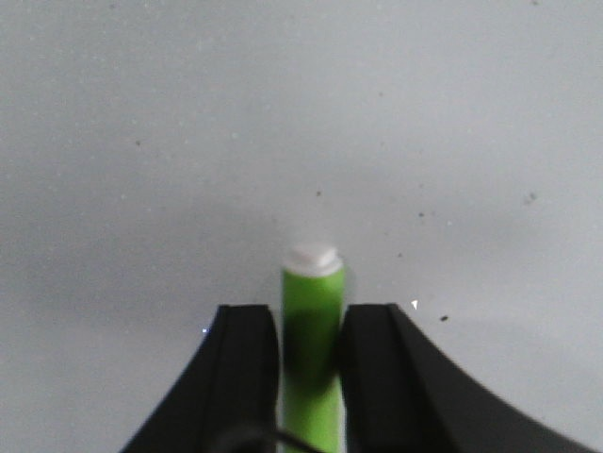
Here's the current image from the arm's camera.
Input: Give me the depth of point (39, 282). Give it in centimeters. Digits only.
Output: 12.8
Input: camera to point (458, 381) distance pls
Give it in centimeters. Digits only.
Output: 7.9
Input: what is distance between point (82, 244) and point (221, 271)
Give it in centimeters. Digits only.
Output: 3.8
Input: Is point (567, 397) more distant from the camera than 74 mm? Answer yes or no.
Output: Yes.
